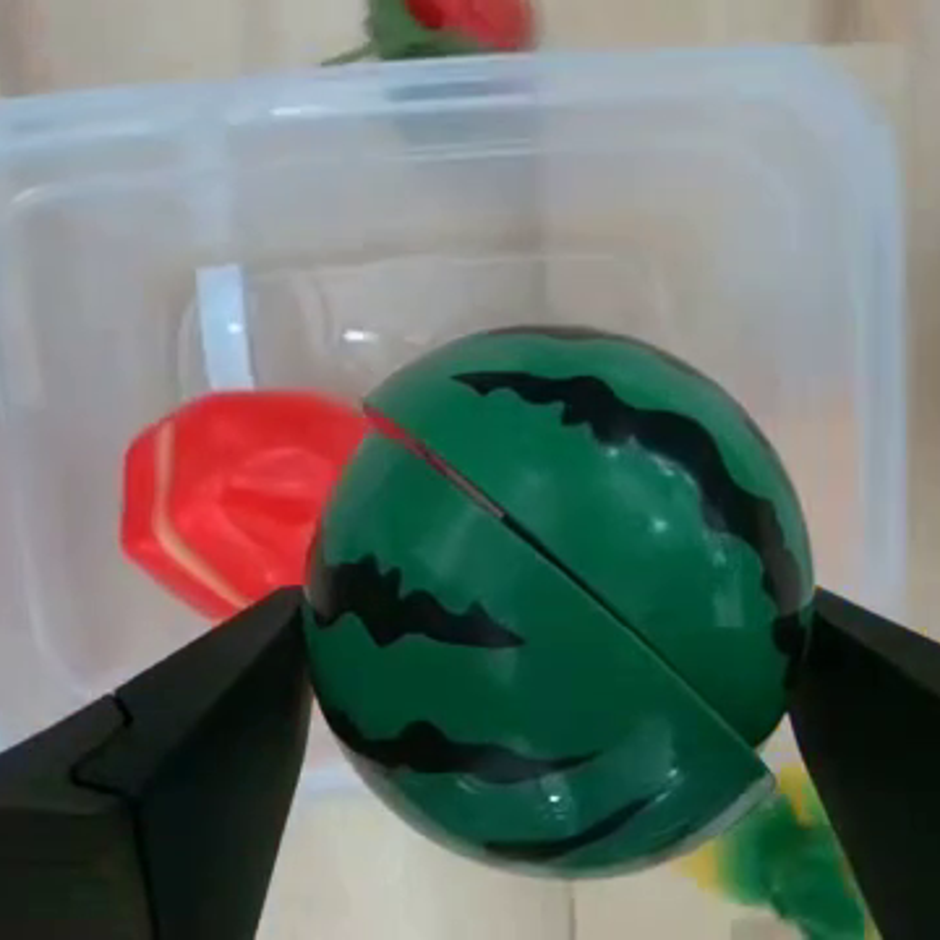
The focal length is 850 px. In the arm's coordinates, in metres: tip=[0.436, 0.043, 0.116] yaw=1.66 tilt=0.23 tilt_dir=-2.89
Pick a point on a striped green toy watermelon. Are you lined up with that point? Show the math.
Striped green toy watermelon: at (552, 627)
Where the gripper would land: (564, 621)
Error right in the image ≈ -0.003 m
Error up in the image ≈ 0.008 m
Image right, in the arm's axes = (cos(yaw), sin(yaw)) = (cos(1.66), sin(1.66)) = (-0.089, 0.996)
Image up, in the arm's axes = (-sin(yaw), cos(yaw)) = (-0.996, -0.089)
Move = error right × image right + error up × image up = -0.003 × (-0.089, 0.996) + 0.008 × (-0.996, -0.089) = (-0.008, -0.004) m
Target = tip + move = (0.436, 0.043) + (-0.008, -0.004) = (0.428, 0.039) m
Distance to move = √((-0.008)² + (-0.004)²) = 0.009 m
Lined up (within 0.02 m)? 0.009 < 0.02, so yes
